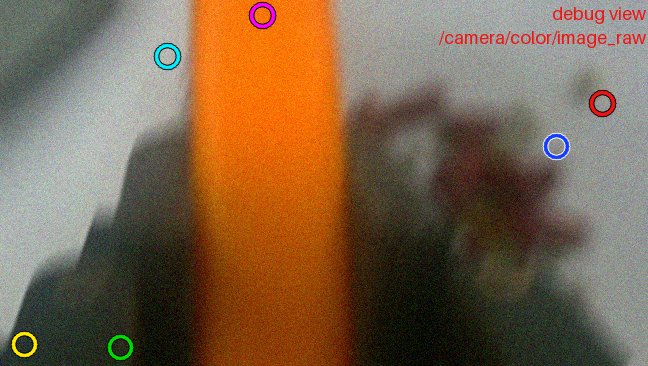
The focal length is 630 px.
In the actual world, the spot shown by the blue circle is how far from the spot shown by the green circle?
roughly 14.1 cm
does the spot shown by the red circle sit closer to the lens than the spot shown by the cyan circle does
yes
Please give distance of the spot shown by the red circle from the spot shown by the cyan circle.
roughly 12.7 cm
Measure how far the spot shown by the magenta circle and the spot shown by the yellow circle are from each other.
roughly 4.7 cm
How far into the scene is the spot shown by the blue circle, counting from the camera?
roughly 17.4 cm
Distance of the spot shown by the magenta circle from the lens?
roughly 7.7 cm
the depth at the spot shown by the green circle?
roughly 6.0 cm
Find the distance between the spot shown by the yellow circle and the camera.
roughly 5.9 cm
